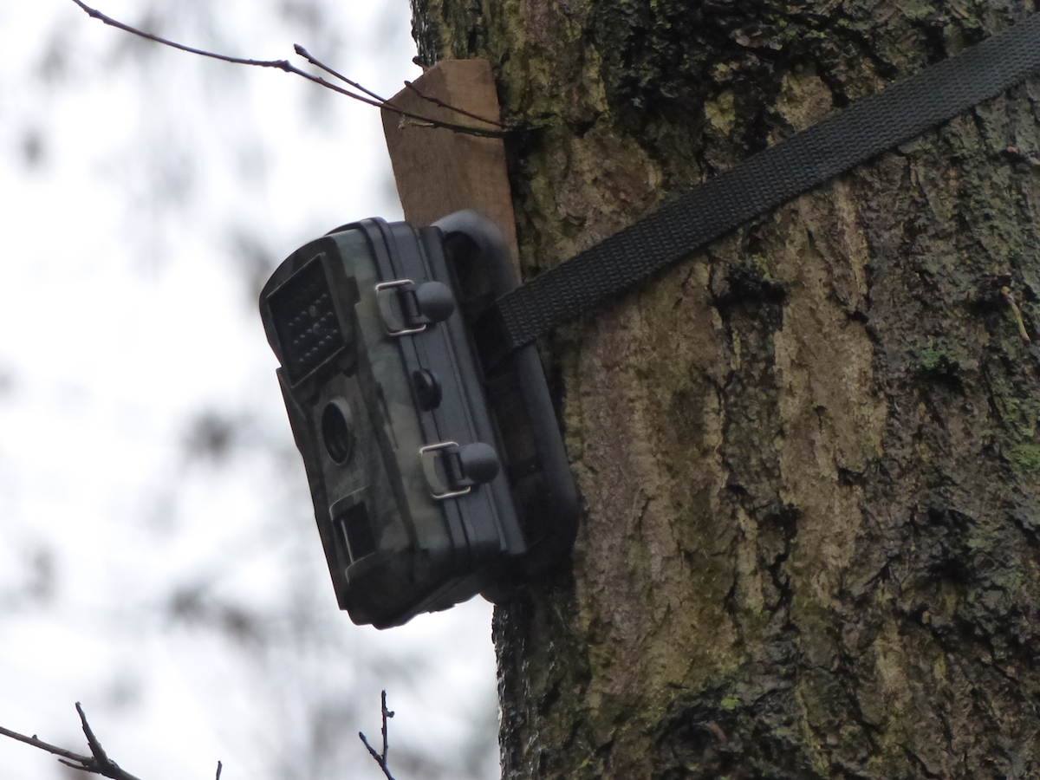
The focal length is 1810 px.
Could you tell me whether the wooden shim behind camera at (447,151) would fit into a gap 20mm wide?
no

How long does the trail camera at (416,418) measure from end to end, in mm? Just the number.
128

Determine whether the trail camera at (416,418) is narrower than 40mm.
no

